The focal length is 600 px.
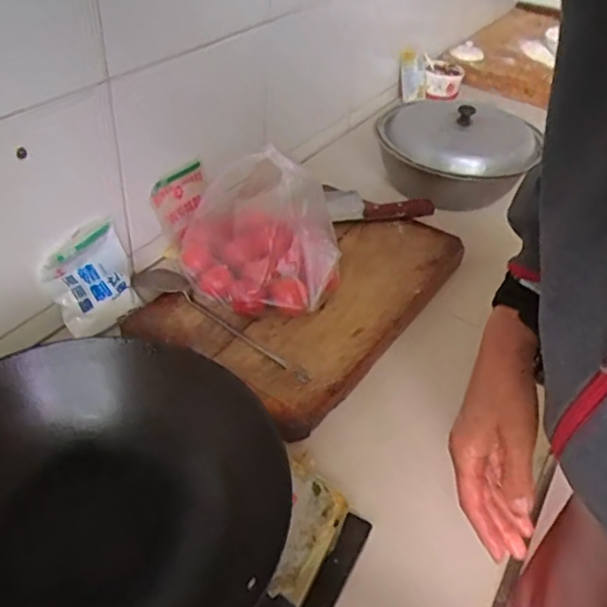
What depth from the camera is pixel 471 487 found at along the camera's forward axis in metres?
0.468

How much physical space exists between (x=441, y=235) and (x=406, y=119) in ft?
0.955

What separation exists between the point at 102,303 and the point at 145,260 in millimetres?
152

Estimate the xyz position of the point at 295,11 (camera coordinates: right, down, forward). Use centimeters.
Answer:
(-1.4, -47.1, 96.0)

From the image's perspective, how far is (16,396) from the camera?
522 mm

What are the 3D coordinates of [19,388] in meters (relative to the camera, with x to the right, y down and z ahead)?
(-0.249, 0.075, 0.522)

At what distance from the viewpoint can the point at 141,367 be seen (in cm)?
55.3

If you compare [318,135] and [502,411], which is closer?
[502,411]

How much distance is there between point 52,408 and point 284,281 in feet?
1.097

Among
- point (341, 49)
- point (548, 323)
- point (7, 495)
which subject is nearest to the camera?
point (548, 323)

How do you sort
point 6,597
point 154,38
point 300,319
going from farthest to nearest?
point 300,319 > point 154,38 > point 6,597

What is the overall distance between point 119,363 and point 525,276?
36.1 cm

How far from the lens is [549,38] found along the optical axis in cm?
181.5

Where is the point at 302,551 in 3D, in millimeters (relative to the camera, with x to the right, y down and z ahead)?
(-1, 212, 510)

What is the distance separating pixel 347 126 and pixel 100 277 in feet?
2.453

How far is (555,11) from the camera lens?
7.347 feet

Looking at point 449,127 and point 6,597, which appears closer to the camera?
point 6,597

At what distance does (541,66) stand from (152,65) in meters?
1.409

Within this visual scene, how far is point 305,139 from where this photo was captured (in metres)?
1.169

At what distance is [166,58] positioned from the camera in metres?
0.706

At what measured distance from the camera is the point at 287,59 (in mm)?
1001

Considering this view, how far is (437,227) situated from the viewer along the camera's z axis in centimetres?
100.1

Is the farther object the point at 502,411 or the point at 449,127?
the point at 449,127
